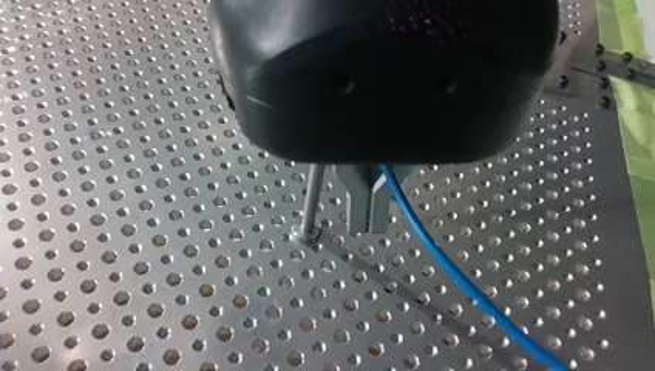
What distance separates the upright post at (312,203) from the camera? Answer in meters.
0.276 meters
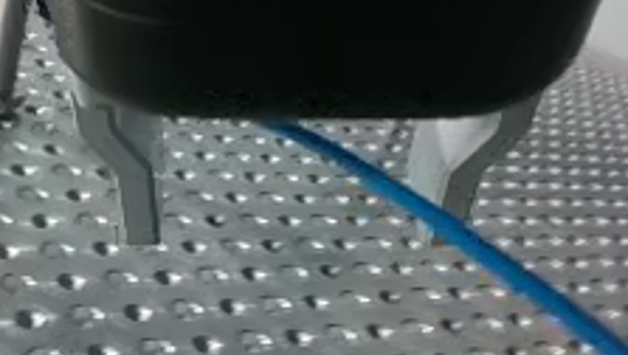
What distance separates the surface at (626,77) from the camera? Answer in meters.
0.645 meters
